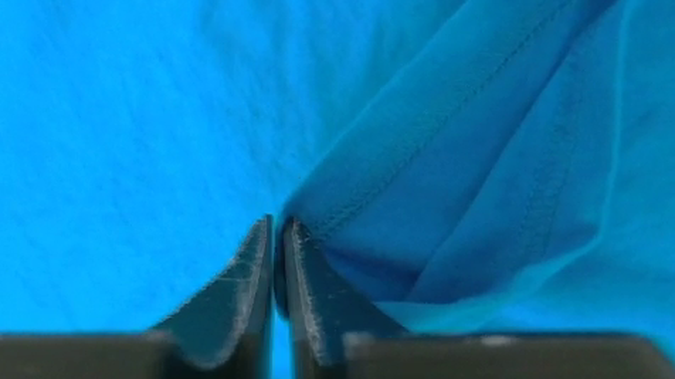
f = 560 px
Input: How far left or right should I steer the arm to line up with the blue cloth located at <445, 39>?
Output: Right by 4.2 cm
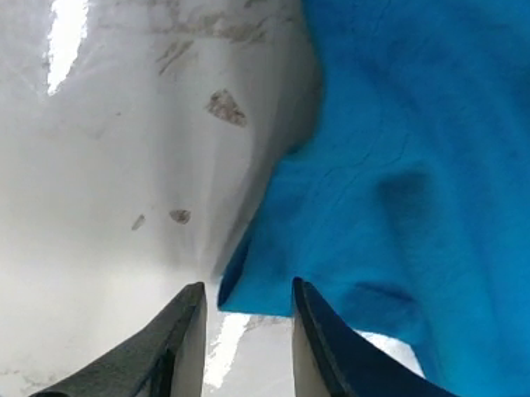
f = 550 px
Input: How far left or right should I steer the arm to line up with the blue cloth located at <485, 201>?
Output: Right by 6.6 cm
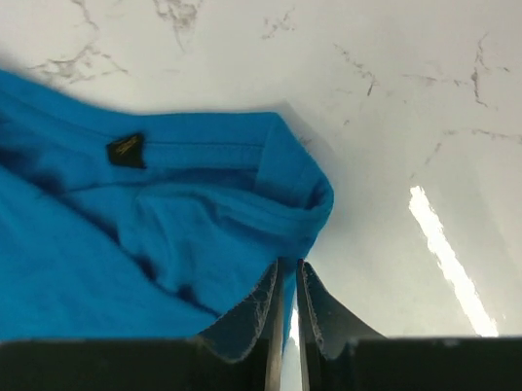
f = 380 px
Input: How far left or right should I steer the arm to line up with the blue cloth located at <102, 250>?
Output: Left by 9.1 cm
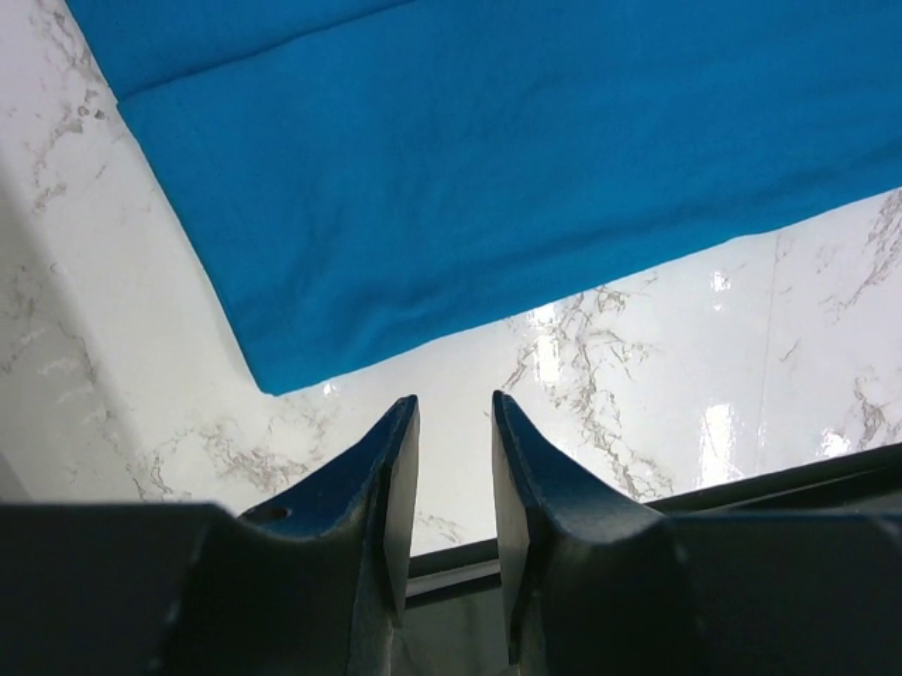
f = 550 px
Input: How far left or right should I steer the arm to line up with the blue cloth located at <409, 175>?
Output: Left by 1.8 cm
